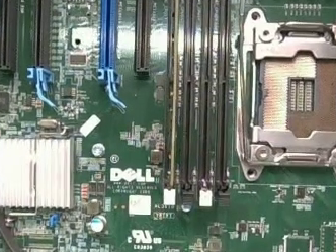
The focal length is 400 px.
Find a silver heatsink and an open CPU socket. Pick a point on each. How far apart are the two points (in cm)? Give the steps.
Silver heatsink: at (33, 171), depth ≈ 23.8 cm
Open CPU socket: at (301, 97), depth ≈ 23.9 cm
Gap across the image ≈ 16.6 cm
Depth gap = 23.9 - 23.8 = 0.1 cm
Total distance = sqrt(gap across the image^2 + depth gap^2) = sqrt(16.6^2 + 0.1^2) = 16.6 cm
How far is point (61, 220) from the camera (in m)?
0.245
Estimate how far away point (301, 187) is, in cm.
24.1
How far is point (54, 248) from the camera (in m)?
0.245
